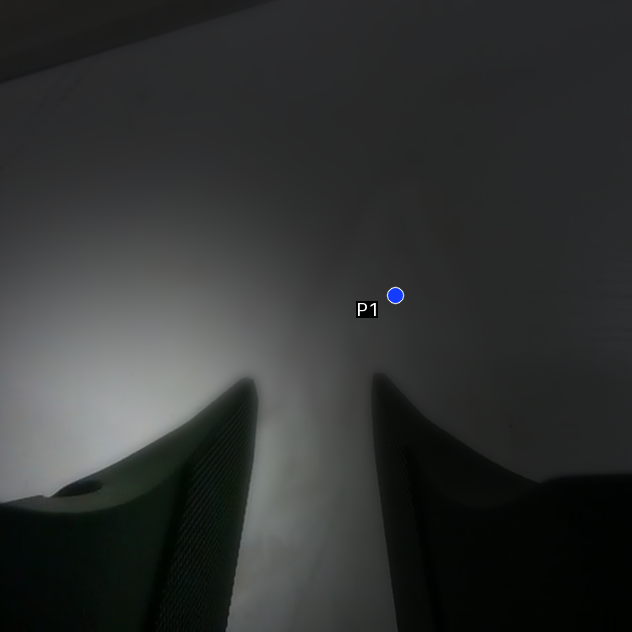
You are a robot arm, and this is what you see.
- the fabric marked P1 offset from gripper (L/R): Right: 4.1 cm.
